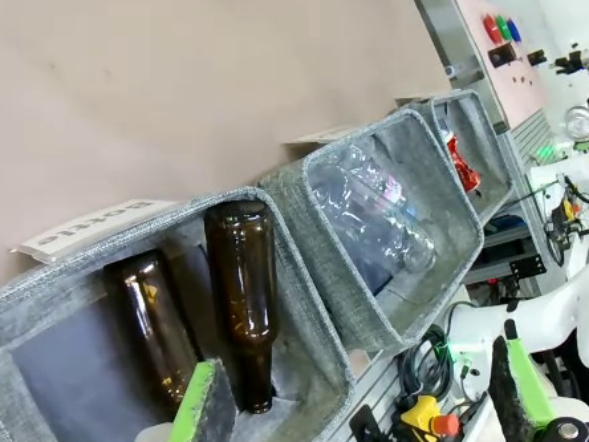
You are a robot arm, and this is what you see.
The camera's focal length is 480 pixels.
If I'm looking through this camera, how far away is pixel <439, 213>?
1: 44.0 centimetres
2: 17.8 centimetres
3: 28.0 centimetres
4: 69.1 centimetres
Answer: 4
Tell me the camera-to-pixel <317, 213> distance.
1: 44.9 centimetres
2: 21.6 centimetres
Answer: 1
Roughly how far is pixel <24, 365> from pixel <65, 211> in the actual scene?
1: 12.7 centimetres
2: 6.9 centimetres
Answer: 1
